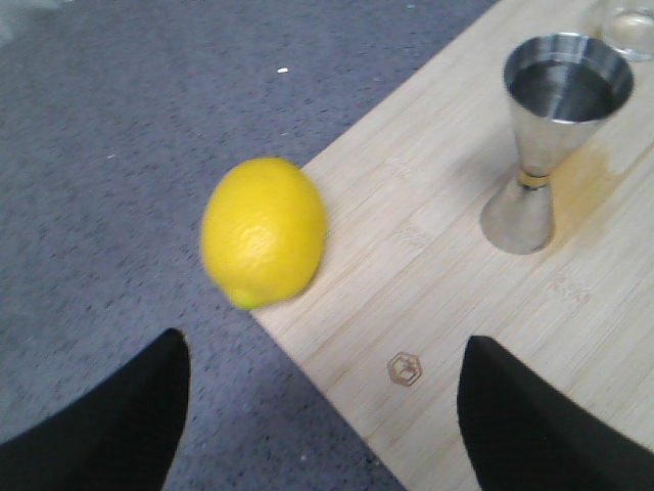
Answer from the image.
Query: So how far is point <51, 94> from point <460, 398>, in meters?
Result: 0.434 meters
Query: Of point <528, 211> and point <72, 269>, which sits deeper in the scene?
Result: Point <72, 269>
Query: So how far away from us is point <51, 94> in this picture, in meters?
Result: 0.427 meters
Query: If I'm looking through this camera, how far away is point <460, 398>, in meters?
Result: 0.114 meters
Query: does the camera sit more than 0.29 meters from point <35, 204>
Write 1 for yes and 0 for no.
Result: 1
Query: Point <371, 304> or point <110, 248>, farther from camera?
Result: Point <110, 248>
Query: How far from point <35, 204> is point <528, 211>, in meters?
Result: 0.337 meters
Query: Could you tell me how far apart point <110, 248> and point <72, 269> really are, in meters?
Result: 0.028 meters
